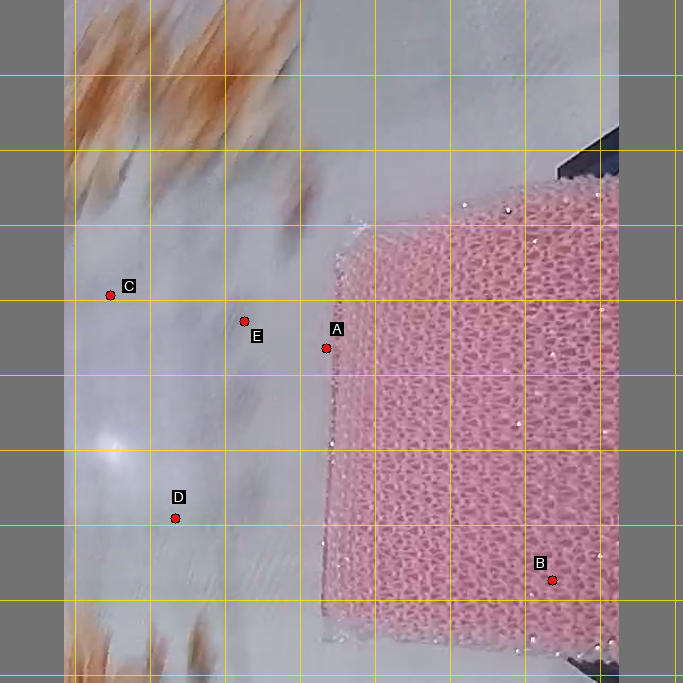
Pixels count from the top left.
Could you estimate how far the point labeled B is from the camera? 8.9cm
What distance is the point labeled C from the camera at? 22.7cm
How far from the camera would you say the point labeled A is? 16.5cm
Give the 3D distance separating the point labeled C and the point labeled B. 18.8cm
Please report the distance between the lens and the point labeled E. 18.3cm
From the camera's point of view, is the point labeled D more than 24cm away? no
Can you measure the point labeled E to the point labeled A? 3.1cm
